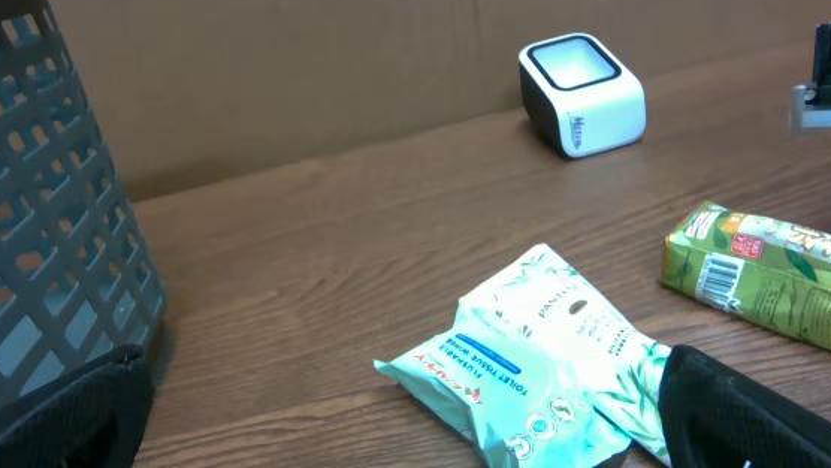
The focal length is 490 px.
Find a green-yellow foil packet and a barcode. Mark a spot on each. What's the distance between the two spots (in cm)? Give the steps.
Green-yellow foil packet: at (773, 271), depth ≈ 26.3 cm
Barcode: at (719, 275), depth ≈ 28.2 cm
Gap across the image ≈ 1.8 cm
Depth gap = 28.2 - 26.3 = 1.9 cm
Straight-line distance = √(gap across the image² + depth gap²) = √(1.8² + 1.9²) = 2.6 cm
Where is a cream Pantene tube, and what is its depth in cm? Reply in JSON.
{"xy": [537, 301], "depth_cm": 29.0}
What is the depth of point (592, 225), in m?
0.388
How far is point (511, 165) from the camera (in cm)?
50.1
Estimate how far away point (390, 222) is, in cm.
45.7
